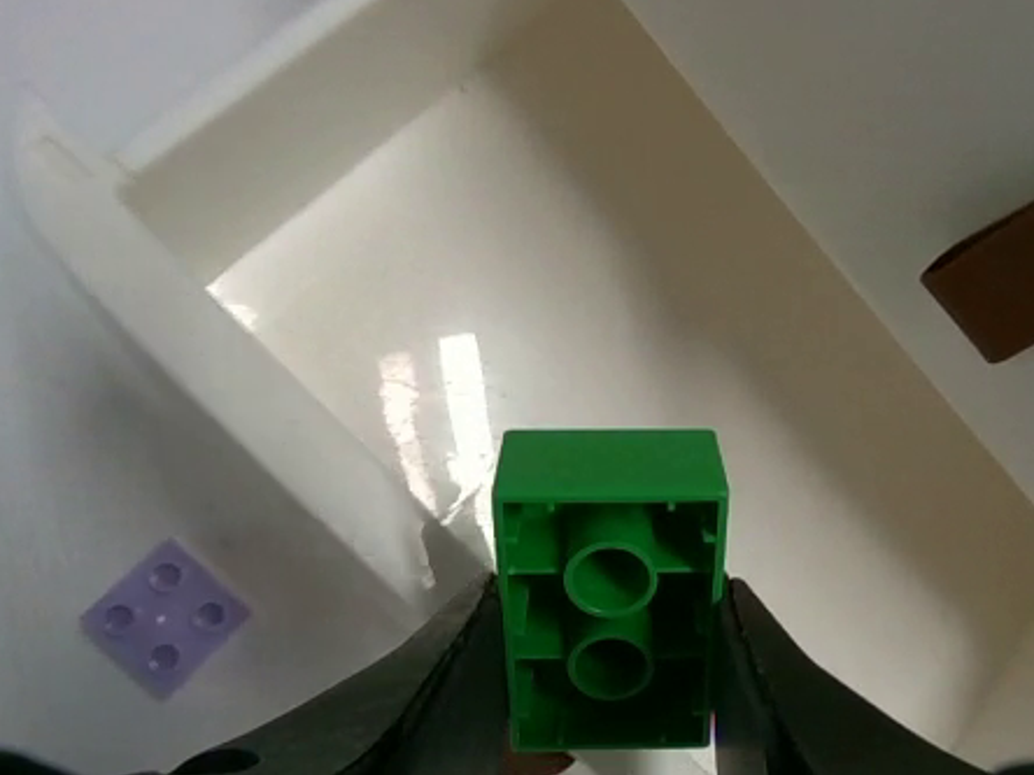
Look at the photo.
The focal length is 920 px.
With x counting up from the image's left edge, would assigning the green brick @ x=608, y=515's x to the purple brick @ x=168, y=615 by mistake give an x that is too large or too small?
Answer: too large
Is `depth(the green brick @ x=608, y=515) - depth(the purple brick @ x=168, y=615)` negative or positive?
Answer: negative
Between the green brick @ x=608, y=515 and the purple brick @ x=168, y=615, which has the smaller pixel column number, counting from the image's left edge: the purple brick @ x=168, y=615 or the green brick @ x=608, y=515?
Answer: the purple brick
Assuming the green brick @ x=608, y=515 and the purple brick @ x=168, y=615 were identical in real size, which would cover fewer pixels, the purple brick @ x=168, y=615 or the green brick @ x=608, y=515?
Answer: the purple brick
